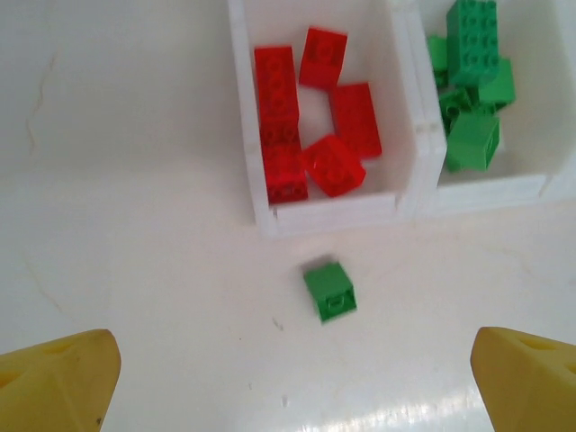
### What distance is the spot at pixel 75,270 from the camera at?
Seen from the camera, the spot at pixel 75,270 lies at a depth of 11.2 inches.

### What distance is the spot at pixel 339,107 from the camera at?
Seen from the camera, the spot at pixel 339,107 lies at a depth of 11.5 inches.

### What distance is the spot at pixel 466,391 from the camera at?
Seen from the camera, the spot at pixel 466,391 lies at a depth of 11.4 inches.

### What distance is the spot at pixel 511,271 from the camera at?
Seen from the camera, the spot at pixel 511,271 lies at a depth of 12.0 inches.

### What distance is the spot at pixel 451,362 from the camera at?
Seen from the camera, the spot at pixel 451,362 lies at a depth of 11.5 inches.

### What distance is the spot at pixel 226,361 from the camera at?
Seen from the camera, the spot at pixel 226,361 lies at a depth of 11.1 inches.

